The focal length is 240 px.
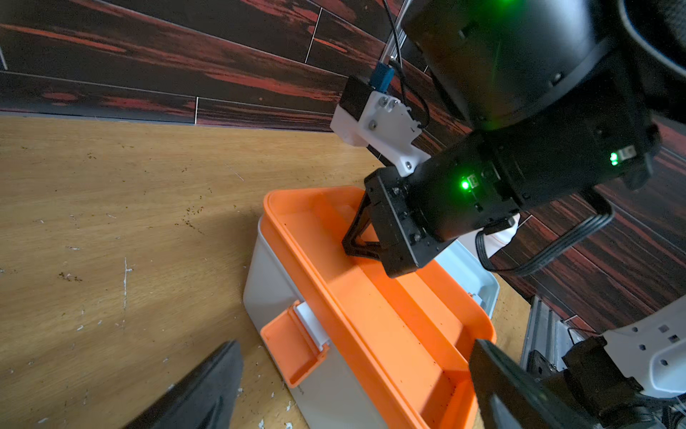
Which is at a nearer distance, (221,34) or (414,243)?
(414,243)

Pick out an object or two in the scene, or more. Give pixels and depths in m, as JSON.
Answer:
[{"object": "orange latch", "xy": [293, 345], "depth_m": 0.177}]

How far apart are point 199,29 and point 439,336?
0.566 m

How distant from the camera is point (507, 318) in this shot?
1.668 ft

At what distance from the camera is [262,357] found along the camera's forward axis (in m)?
0.260

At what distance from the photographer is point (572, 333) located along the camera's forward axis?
570mm

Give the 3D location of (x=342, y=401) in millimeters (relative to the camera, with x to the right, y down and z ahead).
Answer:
(-7, 134, 187)

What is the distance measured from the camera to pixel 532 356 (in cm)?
45.0

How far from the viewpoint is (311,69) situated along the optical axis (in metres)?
0.609

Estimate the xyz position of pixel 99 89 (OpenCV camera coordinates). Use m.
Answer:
(-0.400, -0.190, 0.381)

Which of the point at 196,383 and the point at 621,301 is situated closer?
the point at 196,383

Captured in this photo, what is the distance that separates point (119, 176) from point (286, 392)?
350mm

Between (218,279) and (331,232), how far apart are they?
0.518 feet

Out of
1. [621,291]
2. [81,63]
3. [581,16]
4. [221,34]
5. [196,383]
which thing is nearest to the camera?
[196,383]

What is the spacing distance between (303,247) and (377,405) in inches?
5.11

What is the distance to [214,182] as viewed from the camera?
0.403 meters

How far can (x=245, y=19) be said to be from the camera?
44.9 cm

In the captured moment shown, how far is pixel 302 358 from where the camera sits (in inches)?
6.89
